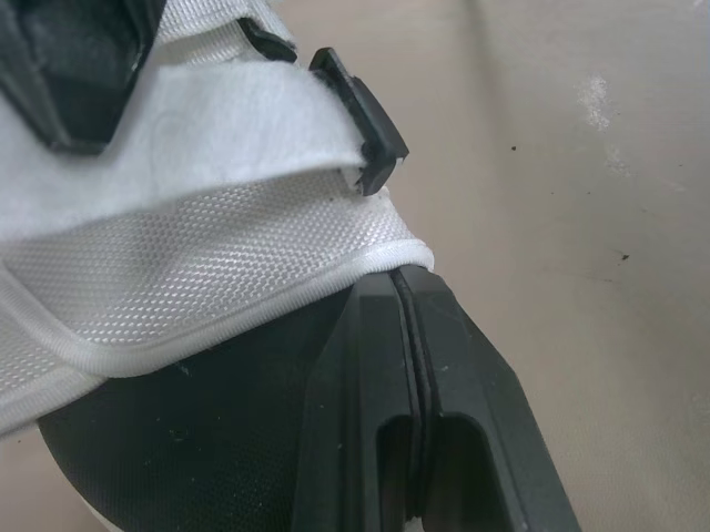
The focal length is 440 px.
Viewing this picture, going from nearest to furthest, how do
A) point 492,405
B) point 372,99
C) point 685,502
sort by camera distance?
point 492,405
point 372,99
point 685,502

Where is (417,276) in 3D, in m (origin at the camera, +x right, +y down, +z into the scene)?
(0.012, 0.002, 0.086)

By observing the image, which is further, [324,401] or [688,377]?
[688,377]

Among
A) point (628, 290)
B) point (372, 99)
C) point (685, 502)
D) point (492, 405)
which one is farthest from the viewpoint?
point (628, 290)

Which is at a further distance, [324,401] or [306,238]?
[306,238]

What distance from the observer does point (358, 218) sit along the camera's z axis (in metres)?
0.10

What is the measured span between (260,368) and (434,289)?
4.1cm

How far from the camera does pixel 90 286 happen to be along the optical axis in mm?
90

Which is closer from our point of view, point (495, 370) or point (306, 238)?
point (495, 370)

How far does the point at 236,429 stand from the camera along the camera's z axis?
91 mm

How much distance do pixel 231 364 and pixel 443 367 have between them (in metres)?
0.05

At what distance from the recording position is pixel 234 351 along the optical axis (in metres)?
0.09

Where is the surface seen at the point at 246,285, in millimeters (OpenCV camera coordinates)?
(-23, 4, 92)

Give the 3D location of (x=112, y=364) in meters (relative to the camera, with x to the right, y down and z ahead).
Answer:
(-0.051, 0.021, 0.090)

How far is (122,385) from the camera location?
0.314 feet

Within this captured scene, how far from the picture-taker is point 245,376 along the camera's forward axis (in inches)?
3.63

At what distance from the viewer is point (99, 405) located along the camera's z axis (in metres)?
0.10

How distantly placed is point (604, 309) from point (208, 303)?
13.5cm

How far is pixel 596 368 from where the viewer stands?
14.1 centimetres

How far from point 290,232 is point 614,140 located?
175 millimetres

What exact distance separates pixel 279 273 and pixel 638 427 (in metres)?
0.12

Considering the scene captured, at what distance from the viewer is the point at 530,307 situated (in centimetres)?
15.9
